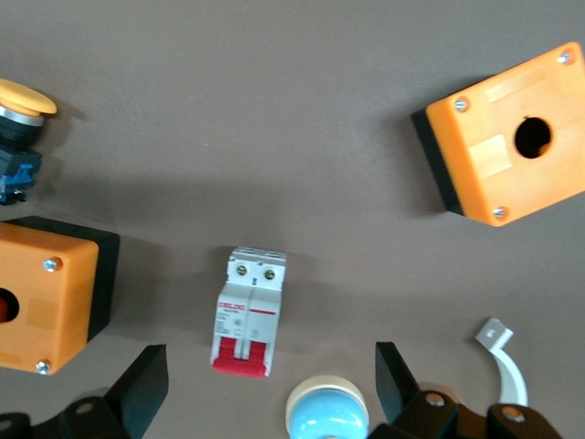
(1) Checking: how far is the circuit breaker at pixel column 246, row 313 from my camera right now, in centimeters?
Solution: Depth: 20.4 cm.
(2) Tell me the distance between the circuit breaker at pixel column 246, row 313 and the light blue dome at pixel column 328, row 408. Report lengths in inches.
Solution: I'd say 4.4 in.
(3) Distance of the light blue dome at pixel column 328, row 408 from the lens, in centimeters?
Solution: The camera is 25.5 cm from the light blue dome at pixel column 328, row 408.
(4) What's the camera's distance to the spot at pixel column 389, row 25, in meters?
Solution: It's roughly 0.239 m from the lens.
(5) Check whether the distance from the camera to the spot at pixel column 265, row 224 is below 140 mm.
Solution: no
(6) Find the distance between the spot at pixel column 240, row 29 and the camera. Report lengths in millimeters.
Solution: Approximately 240 mm.
